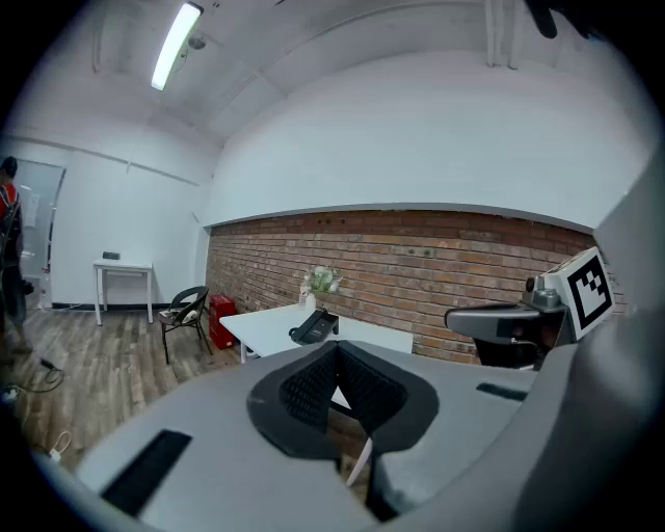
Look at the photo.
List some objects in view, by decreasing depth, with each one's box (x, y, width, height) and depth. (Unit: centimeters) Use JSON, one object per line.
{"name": "white flower vase", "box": [305, 292, 12, 22], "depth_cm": 94.6}
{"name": "black desk phone", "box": [289, 310, 50, 35], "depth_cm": 64.0}
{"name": "small white table", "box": [219, 304, 194, 181], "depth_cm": 61.8}

